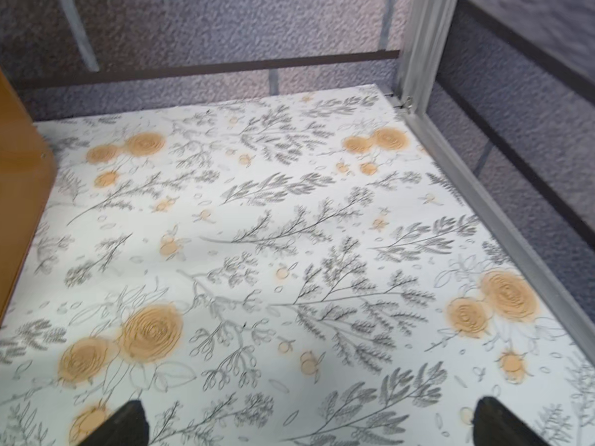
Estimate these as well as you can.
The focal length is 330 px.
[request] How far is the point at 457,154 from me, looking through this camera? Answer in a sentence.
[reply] From the lens, the point at 457,154 is about 443 mm away.
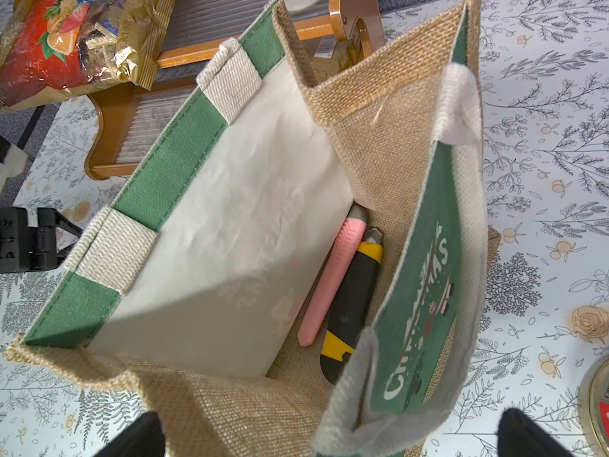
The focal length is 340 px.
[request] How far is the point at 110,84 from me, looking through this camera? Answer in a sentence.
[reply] From the lens, the point at 110,84 is about 403 mm away.
